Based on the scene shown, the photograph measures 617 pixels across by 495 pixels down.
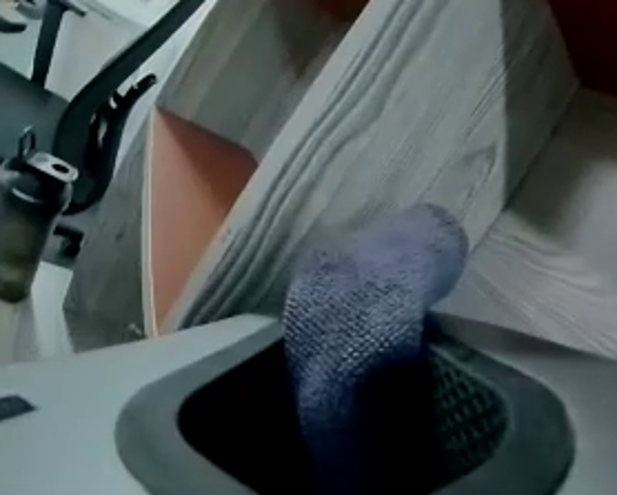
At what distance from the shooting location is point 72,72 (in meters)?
0.88

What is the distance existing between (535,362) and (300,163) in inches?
3.16

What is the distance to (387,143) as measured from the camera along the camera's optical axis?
0.343 feet

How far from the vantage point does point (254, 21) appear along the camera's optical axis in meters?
0.31

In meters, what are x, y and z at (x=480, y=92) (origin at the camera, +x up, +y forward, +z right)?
(0.057, 0.107, 0.066)

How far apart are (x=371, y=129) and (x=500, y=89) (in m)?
0.07

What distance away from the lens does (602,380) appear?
0.184 feet

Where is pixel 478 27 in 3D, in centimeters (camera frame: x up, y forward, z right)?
(7.3, 8.8, 5.8)

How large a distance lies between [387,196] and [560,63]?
114 millimetres

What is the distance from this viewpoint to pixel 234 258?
11.0cm

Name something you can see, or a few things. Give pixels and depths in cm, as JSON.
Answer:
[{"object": "cloth", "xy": [369, 305], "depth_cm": 8.0}]

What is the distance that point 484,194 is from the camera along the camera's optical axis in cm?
14.9

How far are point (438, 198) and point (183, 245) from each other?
0.14m

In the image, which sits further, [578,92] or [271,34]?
[271,34]

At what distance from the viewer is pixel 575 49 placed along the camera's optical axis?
10.9 cm

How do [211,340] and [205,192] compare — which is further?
[205,192]

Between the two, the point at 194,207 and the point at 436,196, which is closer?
the point at 436,196

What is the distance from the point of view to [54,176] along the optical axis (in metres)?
0.33
